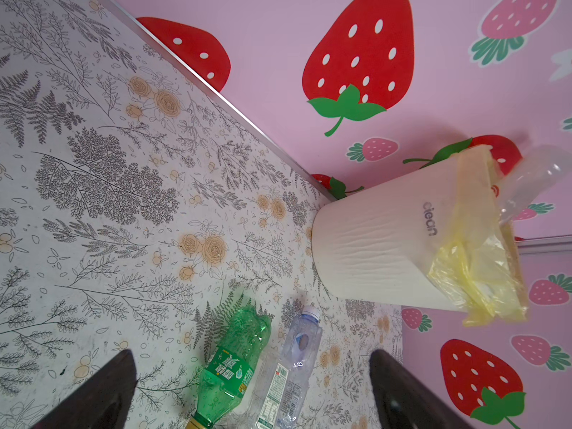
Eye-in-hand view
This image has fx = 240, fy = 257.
Compared to the bin at (x=366, y=252), is the green bottle at (x=237, y=356) more to the left or to the right in this photo? left
If someone slid the green bottle at (x=237, y=356) over to the bin at (x=366, y=252), would it travel up or down in the frame? up
